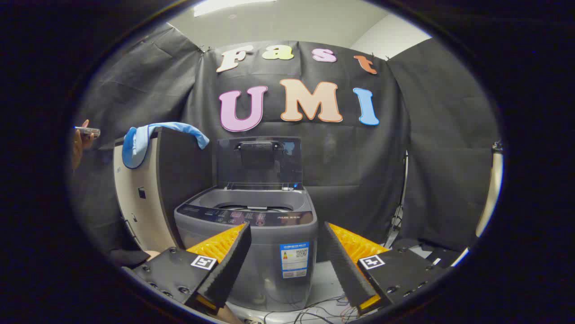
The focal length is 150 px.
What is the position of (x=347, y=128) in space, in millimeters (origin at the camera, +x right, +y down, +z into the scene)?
(308, -240, 728)

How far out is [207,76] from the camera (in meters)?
0.702

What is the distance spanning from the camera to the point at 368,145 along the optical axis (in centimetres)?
73.6

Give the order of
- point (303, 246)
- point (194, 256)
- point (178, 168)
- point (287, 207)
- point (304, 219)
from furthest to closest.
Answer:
point (287, 207) > point (178, 168) > point (304, 219) > point (303, 246) > point (194, 256)

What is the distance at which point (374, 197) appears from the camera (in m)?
0.754

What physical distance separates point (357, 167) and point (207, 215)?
72.4 centimetres

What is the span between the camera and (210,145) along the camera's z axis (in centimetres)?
54.3

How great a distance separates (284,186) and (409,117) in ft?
3.298

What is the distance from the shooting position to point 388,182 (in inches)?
29.57

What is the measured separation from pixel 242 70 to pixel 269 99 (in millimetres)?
349

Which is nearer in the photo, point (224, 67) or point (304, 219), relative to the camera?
point (304, 219)

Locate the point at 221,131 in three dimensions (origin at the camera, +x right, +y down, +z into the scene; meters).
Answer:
(-0.390, -0.235, 0.737)

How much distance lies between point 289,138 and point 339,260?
51.5 cm

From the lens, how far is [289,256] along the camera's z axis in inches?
9.89

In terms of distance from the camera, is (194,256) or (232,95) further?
(232,95)

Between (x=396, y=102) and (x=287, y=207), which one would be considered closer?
(x=287, y=207)

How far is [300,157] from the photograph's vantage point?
0.560 m

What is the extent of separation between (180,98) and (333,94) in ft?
3.045

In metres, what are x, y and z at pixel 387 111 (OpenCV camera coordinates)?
(0.614, -0.408, 0.724)

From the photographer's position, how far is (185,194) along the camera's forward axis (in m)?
0.373

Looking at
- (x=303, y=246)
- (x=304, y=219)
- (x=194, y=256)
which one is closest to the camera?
(x=194, y=256)

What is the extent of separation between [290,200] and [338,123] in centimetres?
52.0

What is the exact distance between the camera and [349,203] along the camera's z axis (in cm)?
74.9
